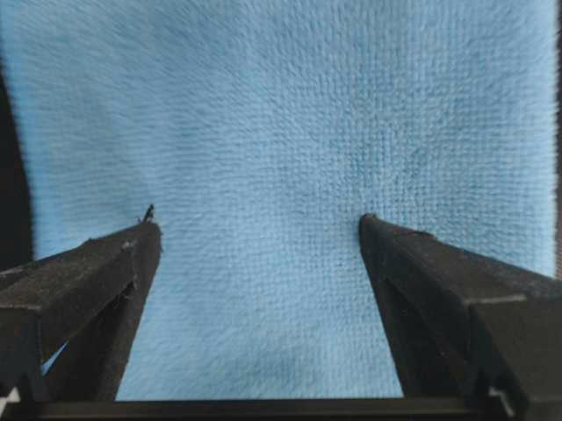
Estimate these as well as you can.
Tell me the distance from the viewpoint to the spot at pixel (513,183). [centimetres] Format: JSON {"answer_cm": 14.0}
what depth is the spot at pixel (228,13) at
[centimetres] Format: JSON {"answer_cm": 13.8}
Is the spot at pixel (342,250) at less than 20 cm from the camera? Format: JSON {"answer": true}
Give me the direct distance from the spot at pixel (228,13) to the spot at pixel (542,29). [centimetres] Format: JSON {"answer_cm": 7.5}
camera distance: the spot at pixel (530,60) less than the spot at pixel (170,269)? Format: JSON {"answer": true}
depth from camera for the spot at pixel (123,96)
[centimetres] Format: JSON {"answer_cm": 14.7}
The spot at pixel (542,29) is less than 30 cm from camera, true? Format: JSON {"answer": true}
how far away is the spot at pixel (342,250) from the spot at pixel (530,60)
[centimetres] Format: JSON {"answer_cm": 6.5}
